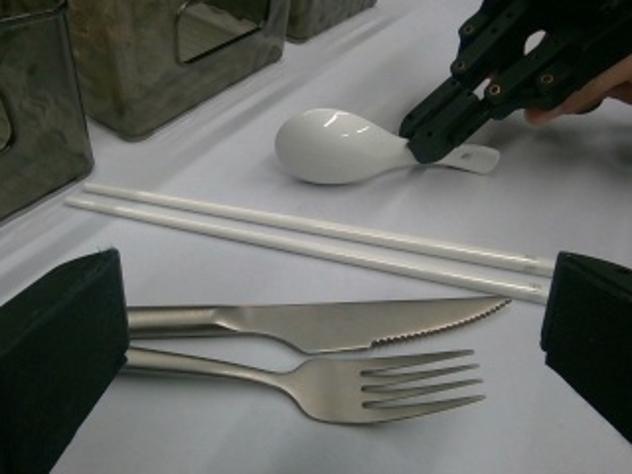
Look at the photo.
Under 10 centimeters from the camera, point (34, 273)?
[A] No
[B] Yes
A
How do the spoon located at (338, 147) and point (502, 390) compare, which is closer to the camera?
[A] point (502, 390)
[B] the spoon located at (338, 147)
A
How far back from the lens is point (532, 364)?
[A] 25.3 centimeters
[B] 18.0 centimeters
B
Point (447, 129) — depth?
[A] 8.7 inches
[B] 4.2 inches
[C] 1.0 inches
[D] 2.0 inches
A
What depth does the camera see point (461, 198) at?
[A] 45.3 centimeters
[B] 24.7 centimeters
B
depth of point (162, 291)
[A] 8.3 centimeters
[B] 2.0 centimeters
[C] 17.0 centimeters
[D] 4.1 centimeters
C
